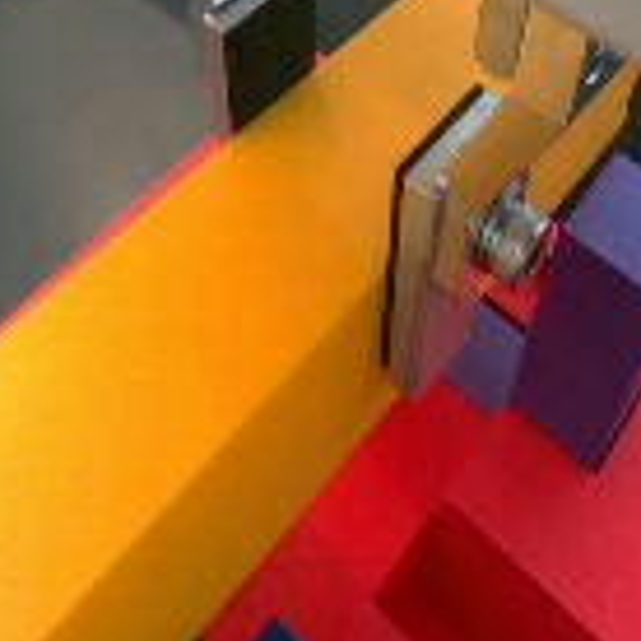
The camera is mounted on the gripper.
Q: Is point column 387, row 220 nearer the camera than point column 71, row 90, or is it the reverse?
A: point column 387, row 220
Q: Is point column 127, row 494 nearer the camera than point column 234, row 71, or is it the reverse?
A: point column 127, row 494
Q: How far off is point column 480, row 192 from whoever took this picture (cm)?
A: 10.6 cm
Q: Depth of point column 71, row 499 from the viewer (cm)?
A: 9.6 cm
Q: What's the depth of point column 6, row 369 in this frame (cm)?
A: 10.6 cm
